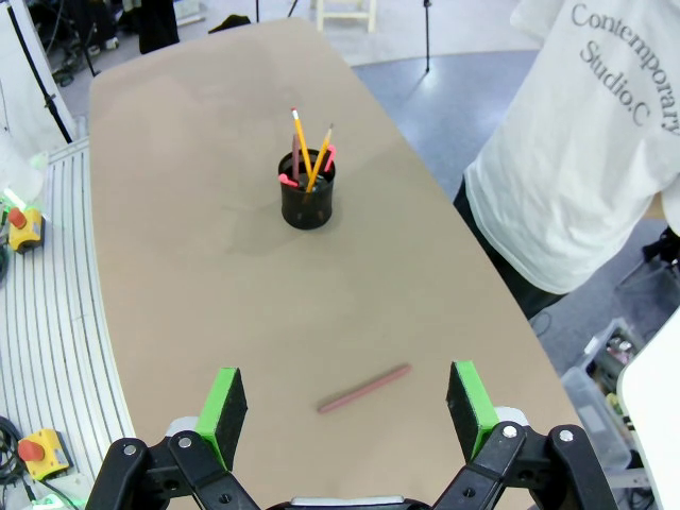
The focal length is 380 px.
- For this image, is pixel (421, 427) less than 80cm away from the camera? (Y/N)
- Y
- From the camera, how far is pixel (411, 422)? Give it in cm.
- 48.6cm
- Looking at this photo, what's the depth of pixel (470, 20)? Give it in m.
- 2.776m
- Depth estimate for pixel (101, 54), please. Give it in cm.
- 220.6cm
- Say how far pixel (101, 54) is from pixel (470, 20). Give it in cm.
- 306.8cm
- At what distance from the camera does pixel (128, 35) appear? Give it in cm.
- 232.8cm
